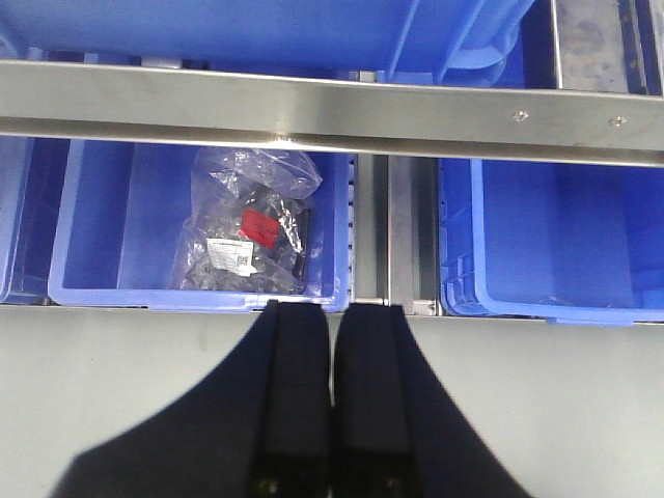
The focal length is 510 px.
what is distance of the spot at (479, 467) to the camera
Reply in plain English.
About 7.0 cm.
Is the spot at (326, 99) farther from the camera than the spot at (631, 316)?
No
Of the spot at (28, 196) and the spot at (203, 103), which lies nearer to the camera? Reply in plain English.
The spot at (203, 103) is closest.
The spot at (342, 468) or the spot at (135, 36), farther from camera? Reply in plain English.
The spot at (135, 36) is the more distant one.
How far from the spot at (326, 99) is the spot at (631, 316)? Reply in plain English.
My estimate is 61.6 cm.
